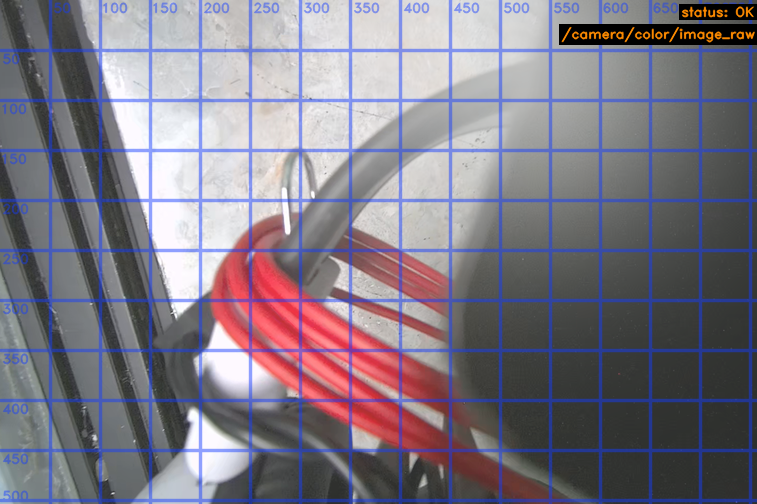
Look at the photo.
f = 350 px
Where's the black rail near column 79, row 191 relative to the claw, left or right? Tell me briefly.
Hmm, left.
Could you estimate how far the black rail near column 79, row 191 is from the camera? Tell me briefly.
I'd estimate 23.3 centimeters.
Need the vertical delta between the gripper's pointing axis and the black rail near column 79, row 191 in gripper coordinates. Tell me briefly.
Just 0.2 centimeters up.
